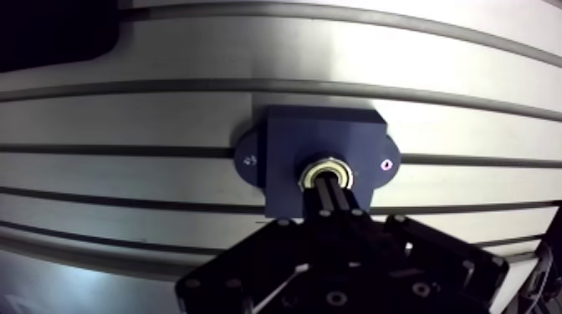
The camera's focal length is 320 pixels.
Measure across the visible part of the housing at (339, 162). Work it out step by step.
True size ≈ 11.8 cm
Opposite edges: (234, 162), (400, 162)
Apparent size = 400 − 234 = 166 px
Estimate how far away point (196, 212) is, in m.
0.255
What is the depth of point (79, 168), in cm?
23.5
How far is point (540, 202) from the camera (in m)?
0.258
